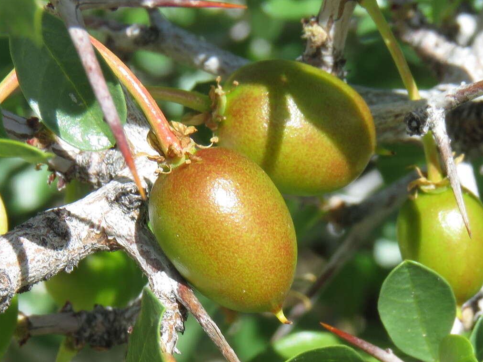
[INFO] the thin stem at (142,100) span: 1.5 cm
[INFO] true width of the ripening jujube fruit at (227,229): 1.3 cm
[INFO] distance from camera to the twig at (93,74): 9.4 cm
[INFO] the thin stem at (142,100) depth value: 11.3 cm
